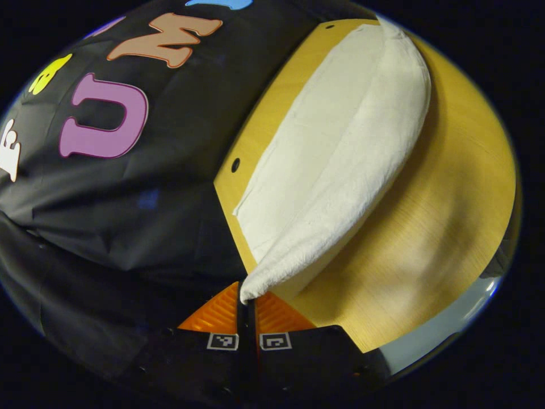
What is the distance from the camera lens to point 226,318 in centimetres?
7.9

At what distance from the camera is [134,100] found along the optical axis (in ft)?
1.142

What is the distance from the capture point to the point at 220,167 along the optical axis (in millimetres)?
693

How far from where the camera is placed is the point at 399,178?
0.170 meters

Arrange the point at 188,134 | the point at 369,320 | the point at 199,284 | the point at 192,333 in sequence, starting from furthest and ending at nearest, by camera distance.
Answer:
the point at 199,284 > the point at 188,134 > the point at 369,320 > the point at 192,333

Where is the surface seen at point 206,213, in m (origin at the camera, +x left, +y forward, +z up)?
(0.269, 0.713, -0.041)

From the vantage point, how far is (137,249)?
0.569 meters

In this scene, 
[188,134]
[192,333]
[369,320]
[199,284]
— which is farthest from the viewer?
[199,284]

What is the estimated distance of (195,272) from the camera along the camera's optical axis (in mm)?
692

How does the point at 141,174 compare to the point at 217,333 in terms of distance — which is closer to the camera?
the point at 217,333

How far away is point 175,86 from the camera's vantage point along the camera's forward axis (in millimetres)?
399

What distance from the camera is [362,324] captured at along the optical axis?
14.5 cm

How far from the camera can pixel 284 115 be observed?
1.364ft

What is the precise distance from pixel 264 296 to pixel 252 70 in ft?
2.441

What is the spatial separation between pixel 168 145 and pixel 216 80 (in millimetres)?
308

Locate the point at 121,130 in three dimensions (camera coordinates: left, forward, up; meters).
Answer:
(0.465, 0.379, 0.273)

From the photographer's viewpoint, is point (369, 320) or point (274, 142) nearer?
point (369, 320)

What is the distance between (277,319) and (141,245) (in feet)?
2.420

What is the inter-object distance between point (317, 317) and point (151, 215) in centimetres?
66.6

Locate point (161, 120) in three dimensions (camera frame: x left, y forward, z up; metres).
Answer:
(0.346, 0.447, 0.316)

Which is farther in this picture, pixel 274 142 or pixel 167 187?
pixel 167 187

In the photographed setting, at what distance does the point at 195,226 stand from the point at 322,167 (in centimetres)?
59.9

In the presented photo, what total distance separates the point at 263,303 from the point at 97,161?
67.7 centimetres
